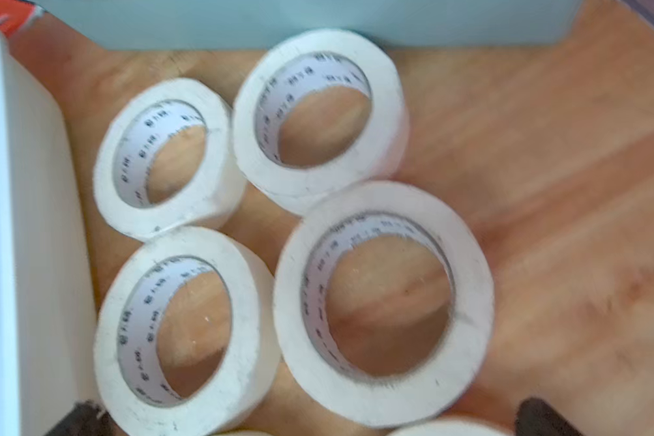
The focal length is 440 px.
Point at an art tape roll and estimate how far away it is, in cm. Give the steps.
Location: (315, 61)
Opposite edges: (234, 153), (399, 80)
Span in the image = √((399 − 234)² + (153 − 80)²) = 180 px
Actual span ≈ 11.5 cm
Distance = focal length × actual span / span in the image = 440 × 11.5 / 180 = 28.1 cm
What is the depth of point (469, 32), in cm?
27.5
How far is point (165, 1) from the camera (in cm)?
31.0
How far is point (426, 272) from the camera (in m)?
0.260
